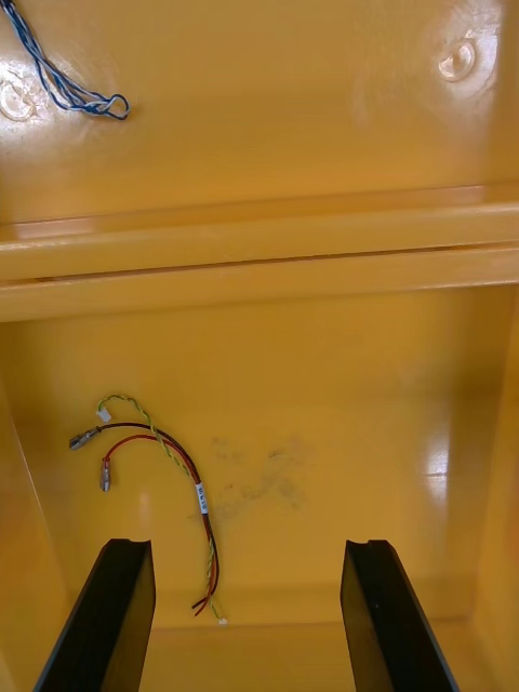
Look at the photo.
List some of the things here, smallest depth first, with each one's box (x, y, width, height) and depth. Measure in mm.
1. yellow plastic bin: [0, 0, 519, 692], 162 mm
2. blue and white cable: [0, 0, 130, 120], 198 mm

